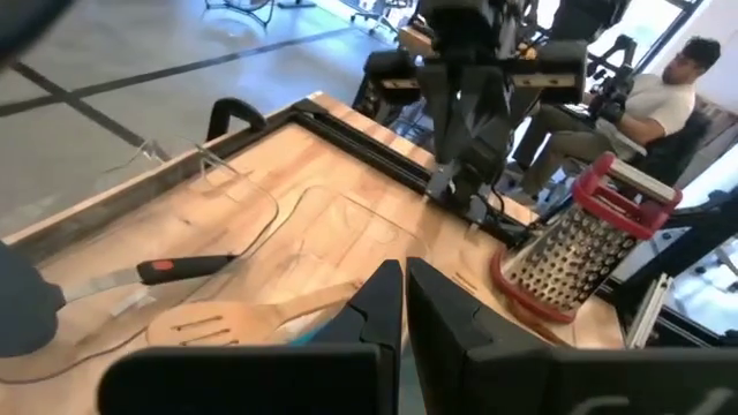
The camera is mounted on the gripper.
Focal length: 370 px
I'd like the distance from the camera to pixel (x=646, y=311).
about 63.3 centimeters

From where this photo was taken, how far away is pixel (x=426, y=160)?
about 83.7 centimeters

the camera and pixel (x=301, y=50) less than 200 centimeters apart?
no

